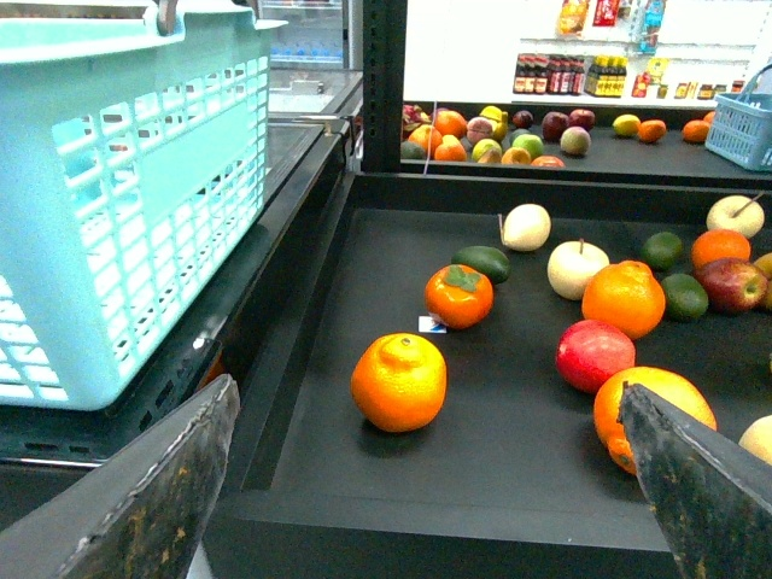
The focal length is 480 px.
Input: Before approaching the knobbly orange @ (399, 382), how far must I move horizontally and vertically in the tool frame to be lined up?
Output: 0.6 centimetres right, 23.8 centimetres down
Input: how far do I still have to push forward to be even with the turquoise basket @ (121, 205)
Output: About 17.7 centimetres
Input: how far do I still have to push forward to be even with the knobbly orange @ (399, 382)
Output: About 28.4 centimetres
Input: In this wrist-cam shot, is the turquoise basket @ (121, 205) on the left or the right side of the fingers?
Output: Left
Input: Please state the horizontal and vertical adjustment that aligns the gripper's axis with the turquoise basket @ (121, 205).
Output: 15.5 centimetres left, 2.0 centimetres down
